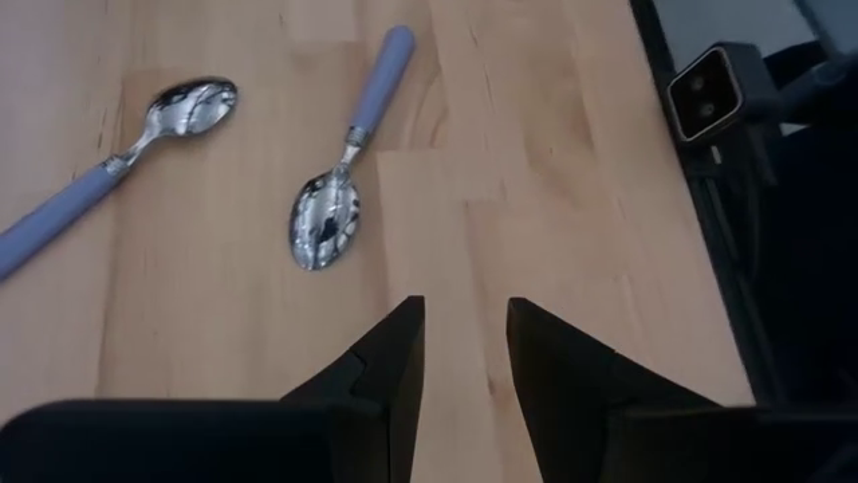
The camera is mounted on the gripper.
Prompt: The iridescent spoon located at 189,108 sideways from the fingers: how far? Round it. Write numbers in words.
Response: Left fifteen centimetres

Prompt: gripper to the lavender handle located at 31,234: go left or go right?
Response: Left

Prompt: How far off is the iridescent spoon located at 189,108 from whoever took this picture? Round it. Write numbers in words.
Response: Twenty-four centimetres

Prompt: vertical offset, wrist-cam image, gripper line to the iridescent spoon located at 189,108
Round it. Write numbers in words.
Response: Up five centimetres

